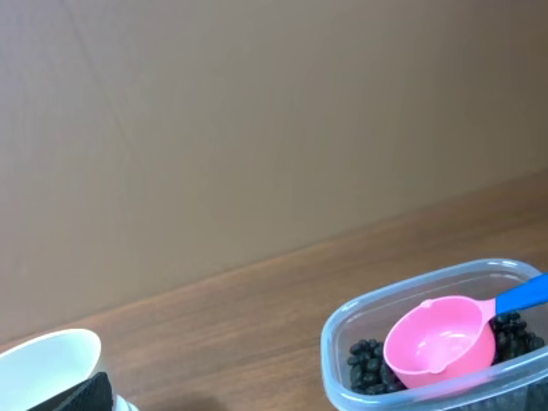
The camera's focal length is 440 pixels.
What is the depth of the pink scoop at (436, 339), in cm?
29.3
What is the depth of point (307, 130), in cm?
57.5
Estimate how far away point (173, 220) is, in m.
0.62
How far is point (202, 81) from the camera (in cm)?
54.4
